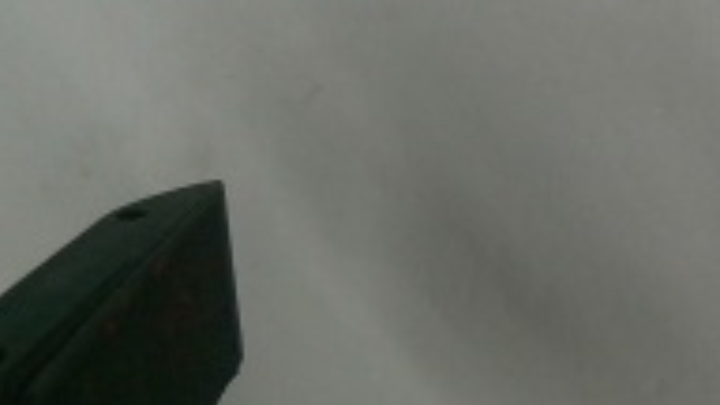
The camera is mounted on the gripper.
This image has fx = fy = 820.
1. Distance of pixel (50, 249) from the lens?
Its depth is about 0.143 metres.
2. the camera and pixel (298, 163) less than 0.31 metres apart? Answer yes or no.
yes
